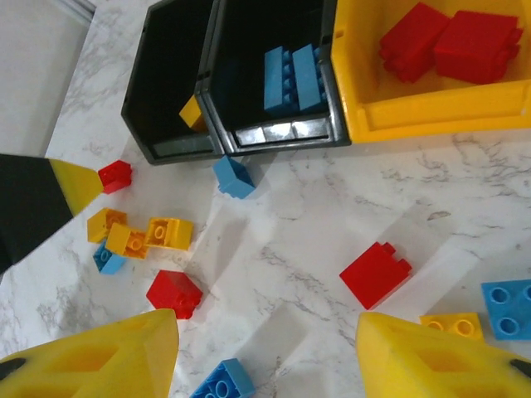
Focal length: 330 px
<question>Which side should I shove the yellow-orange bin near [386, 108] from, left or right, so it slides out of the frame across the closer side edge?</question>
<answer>Left.</answer>
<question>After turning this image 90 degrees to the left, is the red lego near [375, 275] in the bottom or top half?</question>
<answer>Top.</answer>
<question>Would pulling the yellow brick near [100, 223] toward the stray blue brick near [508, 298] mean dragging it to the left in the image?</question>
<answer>No.</answer>
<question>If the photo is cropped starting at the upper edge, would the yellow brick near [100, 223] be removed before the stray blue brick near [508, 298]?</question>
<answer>Yes.</answer>
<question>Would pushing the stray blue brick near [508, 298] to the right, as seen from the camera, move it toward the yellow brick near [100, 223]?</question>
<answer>No.</answer>
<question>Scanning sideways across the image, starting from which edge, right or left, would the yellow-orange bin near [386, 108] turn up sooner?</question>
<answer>Right.</answer>
